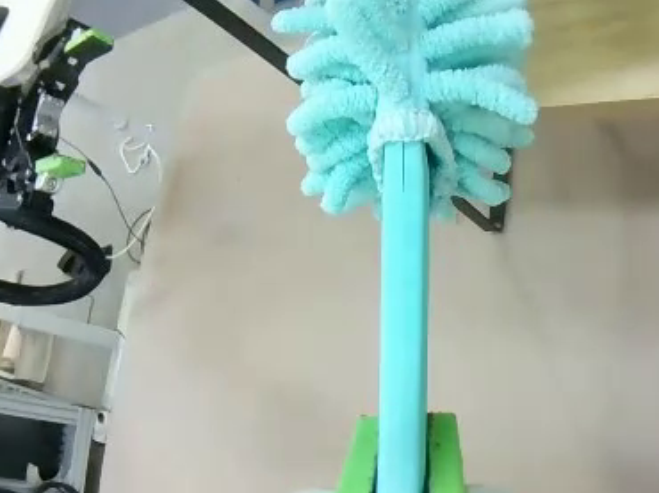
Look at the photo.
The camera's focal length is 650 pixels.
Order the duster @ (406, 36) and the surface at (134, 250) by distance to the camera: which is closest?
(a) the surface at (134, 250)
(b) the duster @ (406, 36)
(b)
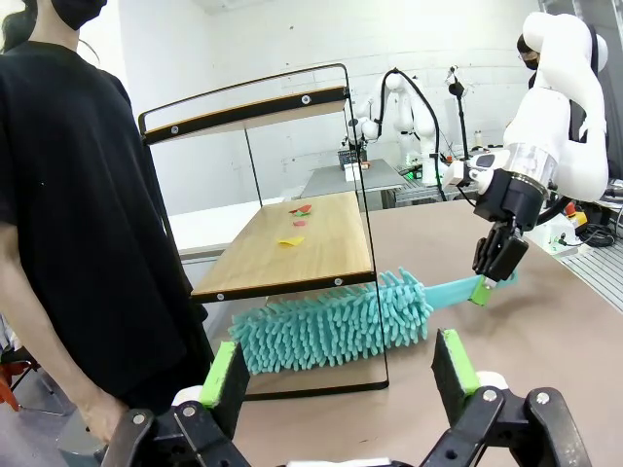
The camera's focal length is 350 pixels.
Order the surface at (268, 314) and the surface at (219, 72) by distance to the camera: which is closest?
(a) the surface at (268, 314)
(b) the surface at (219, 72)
(a)
